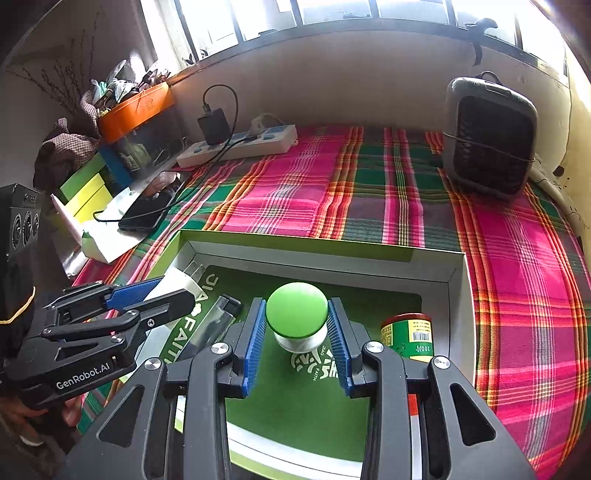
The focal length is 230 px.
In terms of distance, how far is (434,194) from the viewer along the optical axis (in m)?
0.213

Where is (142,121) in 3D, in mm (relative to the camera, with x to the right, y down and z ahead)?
(-364, -302, 391)

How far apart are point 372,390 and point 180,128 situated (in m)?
0.706

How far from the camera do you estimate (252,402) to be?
12.0cm

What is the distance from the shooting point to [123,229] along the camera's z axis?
27.0 cm

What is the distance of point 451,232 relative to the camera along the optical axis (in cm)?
17.5

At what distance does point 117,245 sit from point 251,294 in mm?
229

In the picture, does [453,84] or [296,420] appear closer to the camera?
[296,420]

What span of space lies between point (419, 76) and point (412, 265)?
353 mm

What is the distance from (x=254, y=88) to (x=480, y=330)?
53.3cm

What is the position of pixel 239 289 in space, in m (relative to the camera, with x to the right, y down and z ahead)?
(-0.045, 0.035, 0.183)

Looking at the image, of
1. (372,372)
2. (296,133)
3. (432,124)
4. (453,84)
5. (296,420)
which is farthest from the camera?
(296,133)

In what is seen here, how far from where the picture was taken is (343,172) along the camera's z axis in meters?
0.275

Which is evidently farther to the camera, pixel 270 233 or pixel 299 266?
pixel 270 233

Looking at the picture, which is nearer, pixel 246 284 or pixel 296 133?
pixel 246 284

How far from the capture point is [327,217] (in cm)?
22.1

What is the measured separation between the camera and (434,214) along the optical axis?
19.3cm

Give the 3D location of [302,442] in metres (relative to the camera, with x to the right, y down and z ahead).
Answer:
(0.005, 0.115, 0.098)

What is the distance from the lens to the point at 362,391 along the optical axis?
0.065m

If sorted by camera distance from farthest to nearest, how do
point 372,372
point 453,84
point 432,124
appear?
1. point 432,124
2. point 453,84
3. point 372,372

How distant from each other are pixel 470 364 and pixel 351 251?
10.7cm

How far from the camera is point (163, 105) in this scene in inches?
16.93

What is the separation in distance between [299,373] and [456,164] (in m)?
0.257
